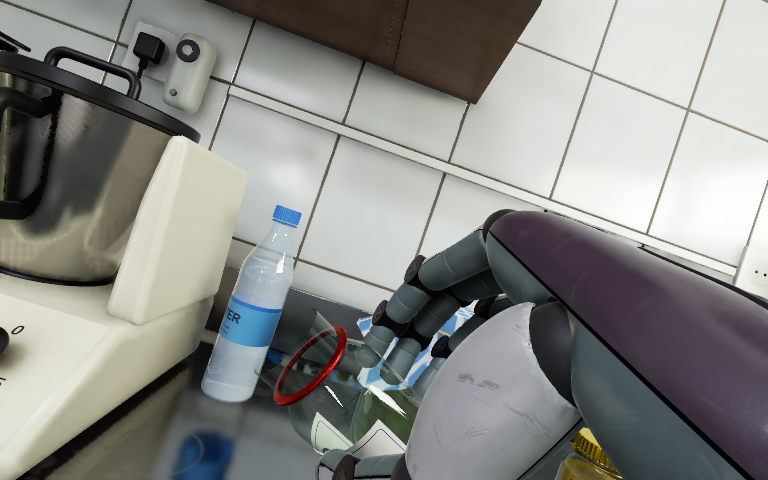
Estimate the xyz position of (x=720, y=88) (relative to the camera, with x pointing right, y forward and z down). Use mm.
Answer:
(638, 707, -287)

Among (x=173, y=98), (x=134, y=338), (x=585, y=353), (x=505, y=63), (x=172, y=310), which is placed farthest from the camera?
(x=505, y=63)

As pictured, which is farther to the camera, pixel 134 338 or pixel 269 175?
pixel 269 175

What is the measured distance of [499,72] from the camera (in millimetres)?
676

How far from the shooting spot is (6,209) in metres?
0.309

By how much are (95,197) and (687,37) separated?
972 mm

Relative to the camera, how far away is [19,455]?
0.234 meters

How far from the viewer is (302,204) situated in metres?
0.653

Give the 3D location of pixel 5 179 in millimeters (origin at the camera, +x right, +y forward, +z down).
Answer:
(-331, 326, -53)

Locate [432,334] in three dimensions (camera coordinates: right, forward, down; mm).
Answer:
(25, 195, 49)

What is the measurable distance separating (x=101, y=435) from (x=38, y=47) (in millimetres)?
661

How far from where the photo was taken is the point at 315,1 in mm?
527

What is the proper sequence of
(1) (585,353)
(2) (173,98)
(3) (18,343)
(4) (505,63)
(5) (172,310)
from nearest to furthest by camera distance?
(1) (585,353), (3) (18,343), (5) (172,310), (2) (173,98), (4) (505,63)

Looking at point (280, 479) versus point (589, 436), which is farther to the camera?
point (589, 436)

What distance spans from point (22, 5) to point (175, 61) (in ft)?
0.944

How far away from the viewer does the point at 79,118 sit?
0.321 m

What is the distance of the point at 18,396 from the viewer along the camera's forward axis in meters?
0.251

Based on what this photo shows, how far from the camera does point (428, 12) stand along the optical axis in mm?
464

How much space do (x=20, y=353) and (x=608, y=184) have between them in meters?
0.823

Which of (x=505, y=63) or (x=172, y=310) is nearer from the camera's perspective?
(x=172, y=310)

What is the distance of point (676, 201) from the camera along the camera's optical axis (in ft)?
2.309

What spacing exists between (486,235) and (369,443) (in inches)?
3.73

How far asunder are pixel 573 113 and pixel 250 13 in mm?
594
